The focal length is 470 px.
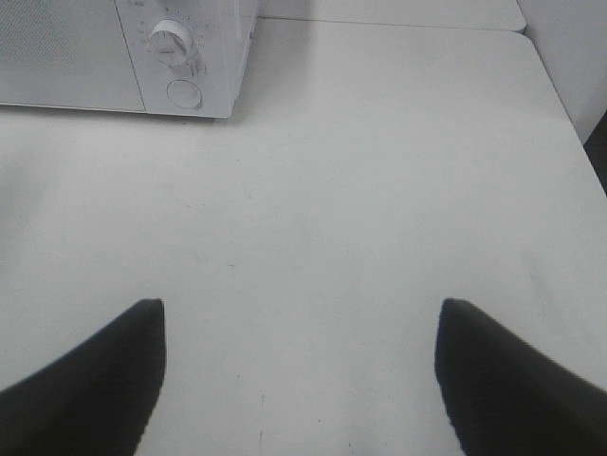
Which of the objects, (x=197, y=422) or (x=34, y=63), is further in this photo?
(x=34, y=63)

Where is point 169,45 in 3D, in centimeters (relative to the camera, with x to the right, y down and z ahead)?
(-12.2, -14.9, 43.3)

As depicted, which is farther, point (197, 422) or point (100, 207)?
point (100, 207)

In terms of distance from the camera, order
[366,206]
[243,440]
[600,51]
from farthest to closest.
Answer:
[600,51] → [366,206] → [243,440]

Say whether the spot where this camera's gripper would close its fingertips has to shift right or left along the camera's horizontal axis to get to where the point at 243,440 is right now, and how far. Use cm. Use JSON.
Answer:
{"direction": "left", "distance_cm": 4.2}

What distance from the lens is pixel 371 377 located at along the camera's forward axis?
359 millimetres

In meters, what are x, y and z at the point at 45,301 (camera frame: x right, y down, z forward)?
(-0.212, 0.075, 0.392)

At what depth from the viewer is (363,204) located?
0.469 metres

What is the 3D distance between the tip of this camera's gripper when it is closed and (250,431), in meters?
0.248

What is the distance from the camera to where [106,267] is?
41.4 cm

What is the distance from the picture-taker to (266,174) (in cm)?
49.1

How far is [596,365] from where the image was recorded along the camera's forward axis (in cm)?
37.2

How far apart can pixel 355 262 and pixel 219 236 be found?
127 mm

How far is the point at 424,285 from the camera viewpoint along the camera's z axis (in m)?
0.412

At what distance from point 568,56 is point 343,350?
465mm

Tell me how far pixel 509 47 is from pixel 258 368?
1.844ft

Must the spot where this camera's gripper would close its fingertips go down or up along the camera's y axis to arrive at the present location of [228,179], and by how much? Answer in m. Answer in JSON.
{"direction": "up", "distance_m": 0.063}

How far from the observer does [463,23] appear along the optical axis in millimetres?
700

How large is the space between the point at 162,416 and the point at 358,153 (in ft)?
1.038

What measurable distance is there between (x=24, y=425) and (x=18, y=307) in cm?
37.9

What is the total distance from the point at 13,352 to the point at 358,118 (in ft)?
1.326

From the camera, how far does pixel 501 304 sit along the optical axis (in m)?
0.403

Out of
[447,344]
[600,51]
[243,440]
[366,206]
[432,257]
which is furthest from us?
[600,51]

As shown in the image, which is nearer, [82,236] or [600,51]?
[82,236]

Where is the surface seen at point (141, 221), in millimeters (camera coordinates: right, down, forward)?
(-152, 11, 447)

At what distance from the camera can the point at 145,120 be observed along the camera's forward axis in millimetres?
540

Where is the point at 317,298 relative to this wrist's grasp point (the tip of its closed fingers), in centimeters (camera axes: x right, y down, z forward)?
(1.1, 4.4, 27.9)
